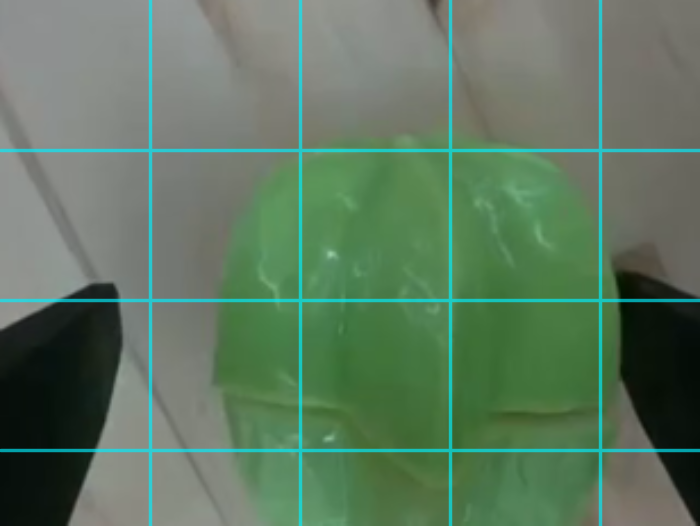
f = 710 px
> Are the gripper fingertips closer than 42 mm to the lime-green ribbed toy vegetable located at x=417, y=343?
Yes.
